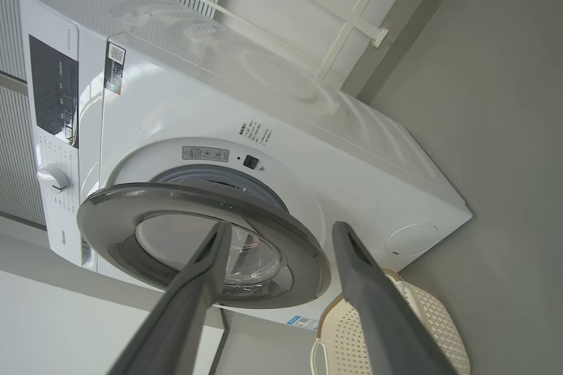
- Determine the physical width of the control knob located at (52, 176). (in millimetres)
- 49 mm
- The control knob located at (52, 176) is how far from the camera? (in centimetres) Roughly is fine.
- 46 cm
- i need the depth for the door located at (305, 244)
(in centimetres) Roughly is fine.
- 41 cm
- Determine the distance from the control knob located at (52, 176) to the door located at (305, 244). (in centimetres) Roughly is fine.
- 47 cm
